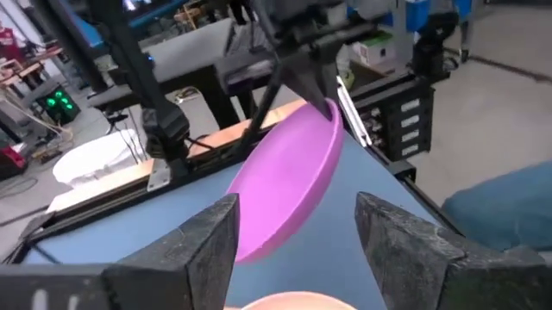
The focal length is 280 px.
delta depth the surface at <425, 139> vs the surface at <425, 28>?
125mm
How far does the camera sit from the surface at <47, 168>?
3201mm
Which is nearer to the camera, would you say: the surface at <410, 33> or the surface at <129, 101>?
the surface at <129, 101>
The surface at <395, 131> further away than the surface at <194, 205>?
yes
